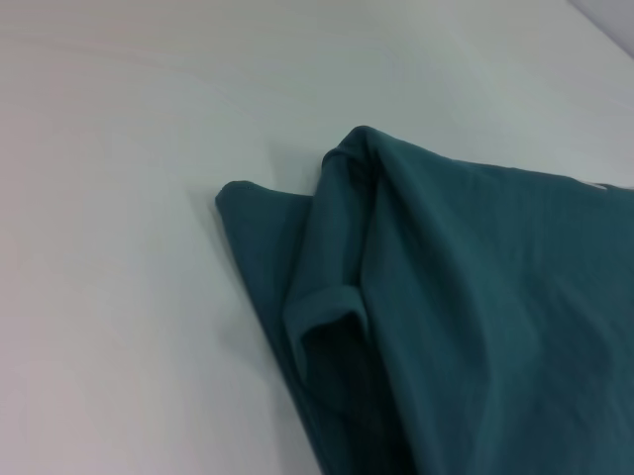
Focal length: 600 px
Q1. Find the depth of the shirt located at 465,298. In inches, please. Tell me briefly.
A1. The range from the camera to the shirt located at 465,298 is 10.3in.

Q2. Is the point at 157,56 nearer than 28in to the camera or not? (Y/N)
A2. Y

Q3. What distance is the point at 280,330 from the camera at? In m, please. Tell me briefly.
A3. The point at 280,330 is at a depth of 0.248m.

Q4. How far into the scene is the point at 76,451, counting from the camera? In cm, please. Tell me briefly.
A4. The camera sees the point at 76,451 at a depth of 18.6cm.

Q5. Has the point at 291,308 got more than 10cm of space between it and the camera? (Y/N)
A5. Y

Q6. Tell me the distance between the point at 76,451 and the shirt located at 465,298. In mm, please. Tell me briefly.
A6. Straight-line distance, the point at 76,451 to the shirt located at 465,298: 162mm.

